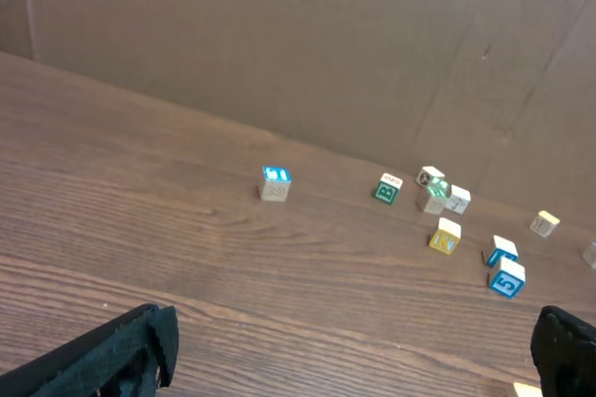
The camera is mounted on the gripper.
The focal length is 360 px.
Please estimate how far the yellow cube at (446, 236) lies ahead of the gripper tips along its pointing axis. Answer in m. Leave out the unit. 0.310
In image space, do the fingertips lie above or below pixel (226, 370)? above
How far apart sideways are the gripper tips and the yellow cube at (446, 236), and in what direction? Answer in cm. 13.1 to the right
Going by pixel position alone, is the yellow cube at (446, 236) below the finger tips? no
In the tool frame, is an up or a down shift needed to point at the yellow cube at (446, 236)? down
